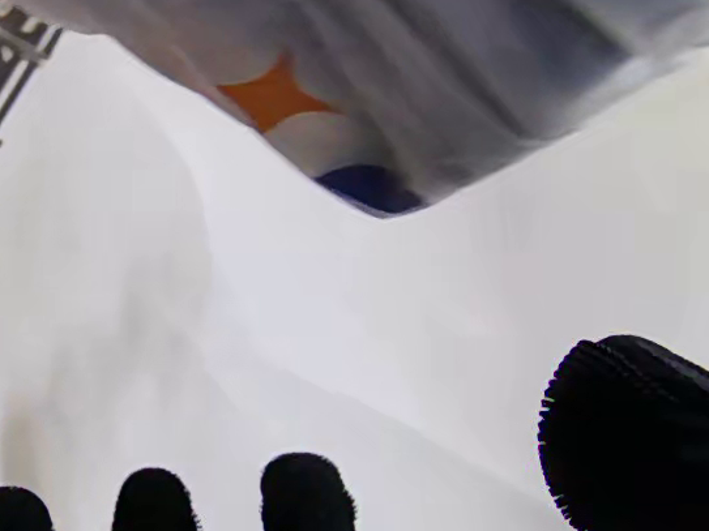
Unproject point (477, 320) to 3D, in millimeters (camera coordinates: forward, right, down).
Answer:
(375, 58, 28)

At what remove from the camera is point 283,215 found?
36.0 centimetres

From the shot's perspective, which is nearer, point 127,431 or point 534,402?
point 127,431

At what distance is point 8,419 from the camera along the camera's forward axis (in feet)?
0.929

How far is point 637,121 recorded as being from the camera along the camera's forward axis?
0.456 metres

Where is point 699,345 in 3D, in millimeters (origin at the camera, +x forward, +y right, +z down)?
(420, 175, 44)

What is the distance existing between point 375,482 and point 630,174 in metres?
0.229

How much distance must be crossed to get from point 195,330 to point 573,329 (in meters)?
0.194

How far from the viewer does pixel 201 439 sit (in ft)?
1.012

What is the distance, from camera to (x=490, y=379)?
367 millimetres

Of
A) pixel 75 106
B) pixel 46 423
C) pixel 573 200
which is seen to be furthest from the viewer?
pixel 573 200

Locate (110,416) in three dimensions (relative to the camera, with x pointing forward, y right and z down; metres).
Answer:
(0.298, -0.107, 0.067)

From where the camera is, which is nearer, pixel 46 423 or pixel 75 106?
pixel 46 423

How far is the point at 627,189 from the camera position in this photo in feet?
1.430

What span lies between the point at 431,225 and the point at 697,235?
0.512ft

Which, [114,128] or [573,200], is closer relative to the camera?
[114,128]

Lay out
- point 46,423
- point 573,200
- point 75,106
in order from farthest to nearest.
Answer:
point 573,200 → point 75,106 → point 46,423

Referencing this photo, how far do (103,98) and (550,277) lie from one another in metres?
0.245

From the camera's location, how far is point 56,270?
314 millimetres

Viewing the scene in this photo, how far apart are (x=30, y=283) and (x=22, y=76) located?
0.362ft

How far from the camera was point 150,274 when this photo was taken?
1.073 feet

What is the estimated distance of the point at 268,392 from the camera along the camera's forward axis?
0.325 m

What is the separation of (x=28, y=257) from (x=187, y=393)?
0.098m
